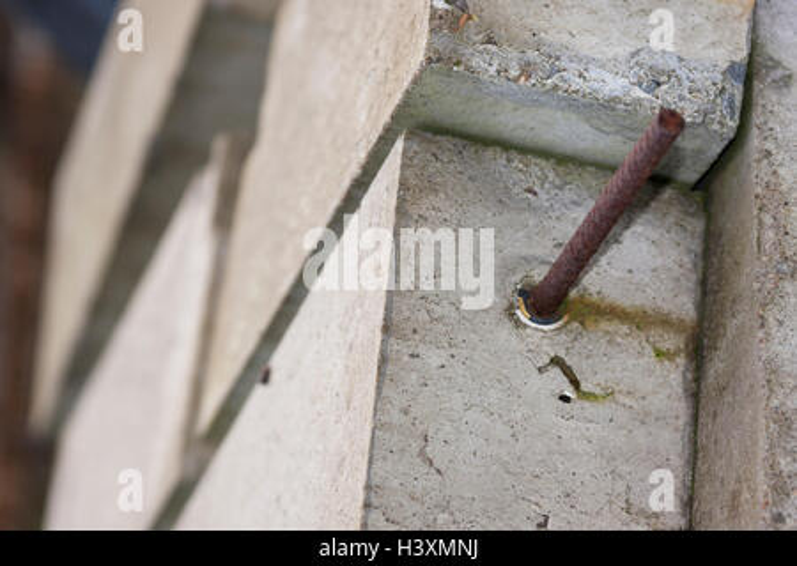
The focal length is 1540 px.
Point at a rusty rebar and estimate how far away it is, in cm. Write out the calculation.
Position in the image: (604, 214)
Edge pixels: (533, 313), (675, 112)
Size in the image = √((675 − 533)² + (313 − 112)²) = 246 px
True size ≈ 14.0 cm
Depth = focal length × true size / size in the image = 1540 × 14.0 / 246 = 87.6 cm
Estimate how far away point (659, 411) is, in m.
0.93
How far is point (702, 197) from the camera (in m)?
0.99
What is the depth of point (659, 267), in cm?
96.2
